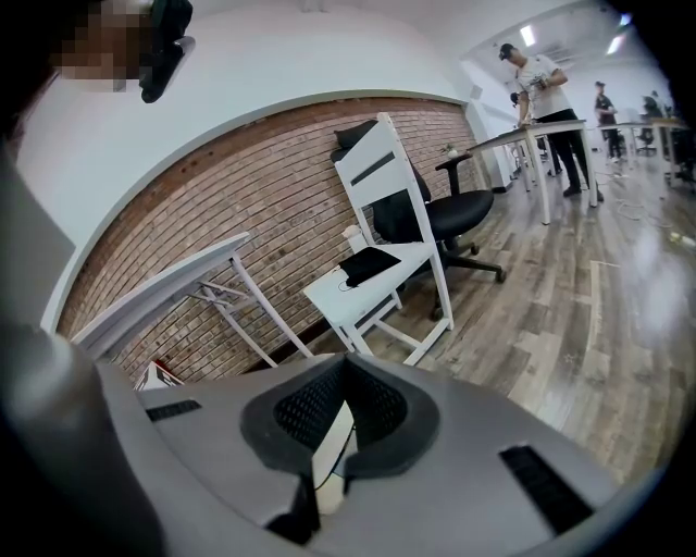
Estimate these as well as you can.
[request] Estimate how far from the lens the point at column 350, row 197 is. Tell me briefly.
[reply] I'd say 70.7 centimeters.
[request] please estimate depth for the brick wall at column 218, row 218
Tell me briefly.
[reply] The brick wall at column 218, row 218 sits about 73.5 centimeters away.
